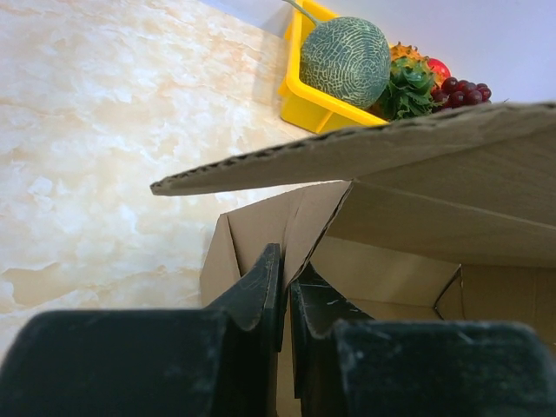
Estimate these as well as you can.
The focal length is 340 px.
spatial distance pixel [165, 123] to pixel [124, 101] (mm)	45
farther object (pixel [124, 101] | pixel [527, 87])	pixel [527, 87]
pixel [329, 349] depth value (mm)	37
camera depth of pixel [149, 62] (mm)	386
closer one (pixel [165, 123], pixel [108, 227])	pixel [108, 227]
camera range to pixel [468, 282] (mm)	326
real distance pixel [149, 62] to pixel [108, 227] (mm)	218
